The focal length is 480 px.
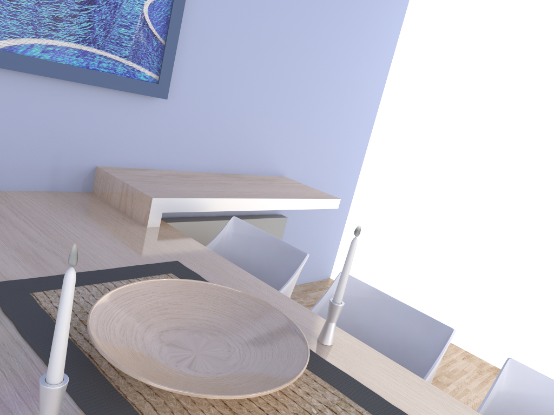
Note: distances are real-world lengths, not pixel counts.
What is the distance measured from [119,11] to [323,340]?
1513 mm

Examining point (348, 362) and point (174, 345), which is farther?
point (348, 362)

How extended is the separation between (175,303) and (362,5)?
2.58 meters

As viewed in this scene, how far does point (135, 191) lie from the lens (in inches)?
76.5

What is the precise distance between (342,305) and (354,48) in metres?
2.35

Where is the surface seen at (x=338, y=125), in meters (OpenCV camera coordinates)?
(0.43, -0.58, 3.36)

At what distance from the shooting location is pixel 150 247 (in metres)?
1.70

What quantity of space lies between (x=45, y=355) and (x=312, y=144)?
247 centimetres

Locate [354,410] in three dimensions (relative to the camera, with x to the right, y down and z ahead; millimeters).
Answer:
(168, 445, 1048)

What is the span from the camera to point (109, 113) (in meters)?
2.11

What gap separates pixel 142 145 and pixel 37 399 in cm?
158

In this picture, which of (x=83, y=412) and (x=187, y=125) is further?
(x=187, y=125)

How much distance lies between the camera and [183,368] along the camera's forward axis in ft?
3.37

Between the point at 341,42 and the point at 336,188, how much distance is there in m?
1.05

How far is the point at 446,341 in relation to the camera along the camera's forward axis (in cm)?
145

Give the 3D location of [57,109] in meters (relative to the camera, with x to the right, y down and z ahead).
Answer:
(-0.89, -0.40, 1.95)

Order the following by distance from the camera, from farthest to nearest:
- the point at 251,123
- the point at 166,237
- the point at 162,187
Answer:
the point at 251,123 > the point at 162,187 > the point at 166,237

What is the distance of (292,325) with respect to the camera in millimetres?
1200

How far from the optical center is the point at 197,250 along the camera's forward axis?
5.82ft

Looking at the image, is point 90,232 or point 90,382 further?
point 90,232

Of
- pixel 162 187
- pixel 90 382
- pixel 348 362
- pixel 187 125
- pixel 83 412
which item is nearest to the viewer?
pixel 83 412

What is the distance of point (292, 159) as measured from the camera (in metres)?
3.12

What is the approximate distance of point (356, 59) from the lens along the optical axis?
10.7 ft
